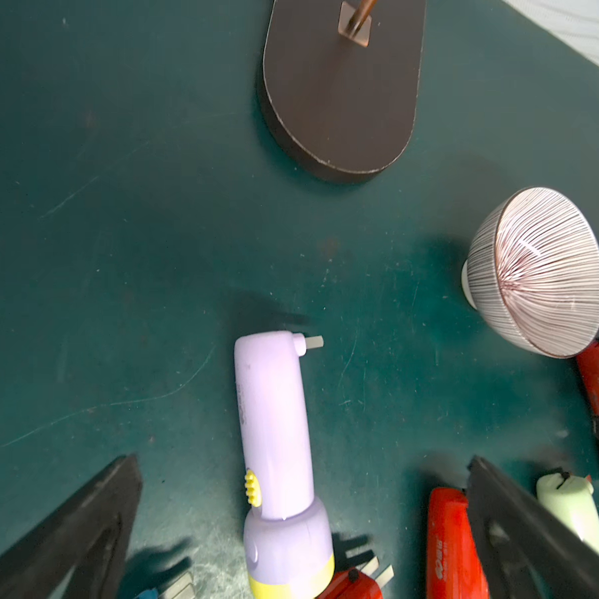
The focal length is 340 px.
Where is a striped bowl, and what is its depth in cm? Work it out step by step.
Position in the image: (533, 271)
Endpoints: (485, 219), (597, 331)
Size in pixels = sqrt((597 - 485)^2 + (331 - 219)^2) = 158 px
Physical size ≈ 11.5 cm
Distance = focal length * physical size / size in pixels = 340 * 11.5 / 158 = 24.7 cm
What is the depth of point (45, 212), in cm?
17.8
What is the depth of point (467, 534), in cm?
20.9
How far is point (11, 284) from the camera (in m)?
0.168
